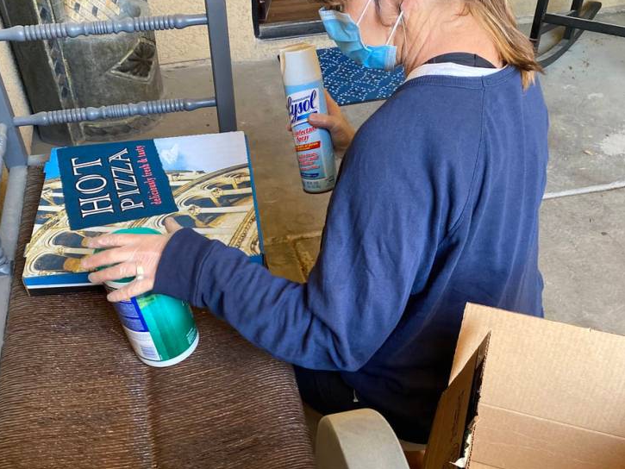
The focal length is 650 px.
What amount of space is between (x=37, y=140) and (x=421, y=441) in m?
1.80

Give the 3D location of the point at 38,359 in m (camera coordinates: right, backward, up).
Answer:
(-0.40, -0.93, -0.18)

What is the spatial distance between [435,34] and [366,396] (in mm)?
564

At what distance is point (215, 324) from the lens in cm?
99

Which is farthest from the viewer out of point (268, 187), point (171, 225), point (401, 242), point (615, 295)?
point (268, 187)

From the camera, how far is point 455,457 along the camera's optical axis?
56cm

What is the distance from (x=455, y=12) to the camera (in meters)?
0.85

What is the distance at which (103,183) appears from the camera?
3.78 ft

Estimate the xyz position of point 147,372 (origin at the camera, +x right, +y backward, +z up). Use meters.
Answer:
(-0.24, -0.93, -0.20)

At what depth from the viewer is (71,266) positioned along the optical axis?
1014 mm

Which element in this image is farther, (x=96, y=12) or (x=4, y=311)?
(x=96, y=12)

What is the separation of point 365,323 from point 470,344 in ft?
0.45

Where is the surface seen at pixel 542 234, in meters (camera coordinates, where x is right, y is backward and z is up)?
(0.71, -2.02, 0.00)

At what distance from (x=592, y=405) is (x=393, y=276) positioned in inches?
13.9

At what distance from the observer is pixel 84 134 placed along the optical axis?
229 cm

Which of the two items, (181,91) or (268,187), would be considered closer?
(268,187)

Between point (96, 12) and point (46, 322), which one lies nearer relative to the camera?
point (46, 322)

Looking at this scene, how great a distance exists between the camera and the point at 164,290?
32.5 inches

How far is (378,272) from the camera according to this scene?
30.0 inches

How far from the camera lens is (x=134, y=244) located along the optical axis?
0.84 metres

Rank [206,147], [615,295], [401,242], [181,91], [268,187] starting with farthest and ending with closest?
1. [181,91]
2. [268,187]
3. [615,295]
4. [206,147]
5. [401,242]

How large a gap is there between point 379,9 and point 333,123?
32cm

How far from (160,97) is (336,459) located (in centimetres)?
215
